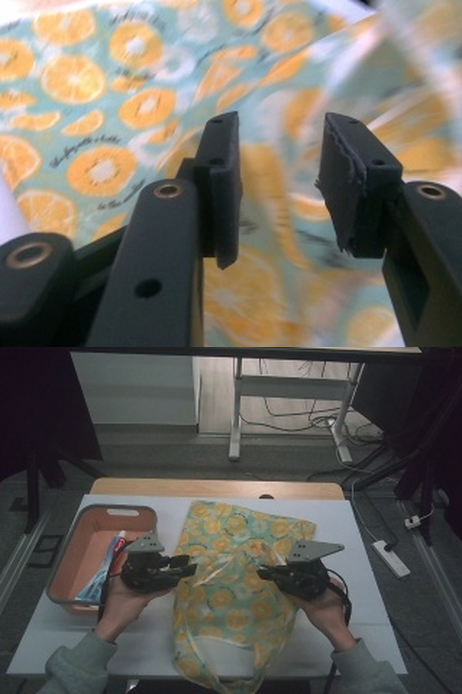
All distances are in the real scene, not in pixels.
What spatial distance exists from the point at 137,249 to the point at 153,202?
0.052ft

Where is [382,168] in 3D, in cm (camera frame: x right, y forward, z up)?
(3.7, 7.8, 0.1)

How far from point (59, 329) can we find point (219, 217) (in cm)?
4.1

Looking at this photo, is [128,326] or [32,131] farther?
[32,131]

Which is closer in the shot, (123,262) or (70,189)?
(123,262)

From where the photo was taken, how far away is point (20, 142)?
0.878ft

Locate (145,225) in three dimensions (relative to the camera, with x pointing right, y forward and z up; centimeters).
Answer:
(-1.7, 7.1, -1.1)

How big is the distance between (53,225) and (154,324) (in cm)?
21.0

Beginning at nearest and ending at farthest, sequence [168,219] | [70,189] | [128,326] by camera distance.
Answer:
[128,326] → [168,219] → [70,189]

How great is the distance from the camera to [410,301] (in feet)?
0.22

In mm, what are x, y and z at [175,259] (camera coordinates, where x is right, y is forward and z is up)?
(-10, 61, -16)

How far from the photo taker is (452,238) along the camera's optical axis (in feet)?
0.19

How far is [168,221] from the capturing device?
72mm

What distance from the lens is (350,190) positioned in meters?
0.09

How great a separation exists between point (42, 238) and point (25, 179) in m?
0.21

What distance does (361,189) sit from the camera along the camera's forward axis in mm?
81

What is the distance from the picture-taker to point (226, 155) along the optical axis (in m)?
0.09

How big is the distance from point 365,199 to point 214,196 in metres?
0.04

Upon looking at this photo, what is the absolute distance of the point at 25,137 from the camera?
0.27 metres

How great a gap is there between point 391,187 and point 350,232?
0.02 meters

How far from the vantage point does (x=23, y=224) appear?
0.23 meters

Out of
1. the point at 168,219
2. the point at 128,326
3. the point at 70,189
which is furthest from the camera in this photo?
the point at 70,189

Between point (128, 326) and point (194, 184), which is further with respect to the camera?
point (194, 184)
